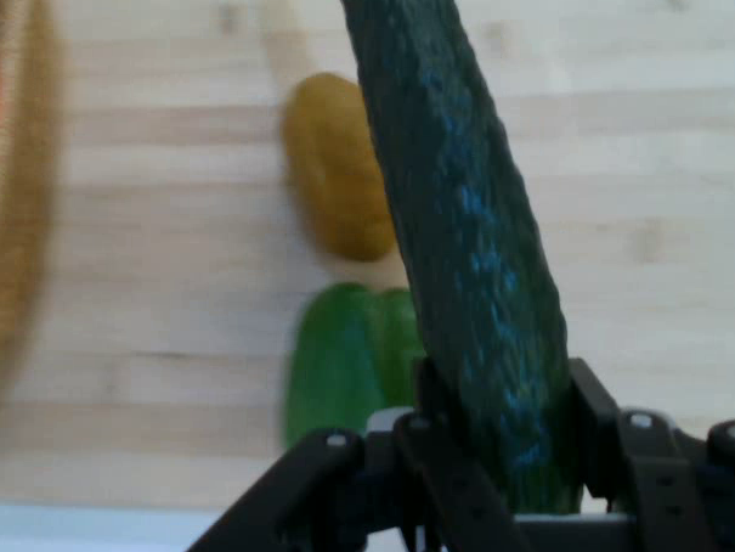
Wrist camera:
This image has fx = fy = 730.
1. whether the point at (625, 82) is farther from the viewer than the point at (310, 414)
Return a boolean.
True
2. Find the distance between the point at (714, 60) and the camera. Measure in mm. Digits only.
373
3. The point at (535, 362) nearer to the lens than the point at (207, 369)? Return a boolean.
True
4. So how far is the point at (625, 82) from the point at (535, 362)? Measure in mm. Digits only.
272
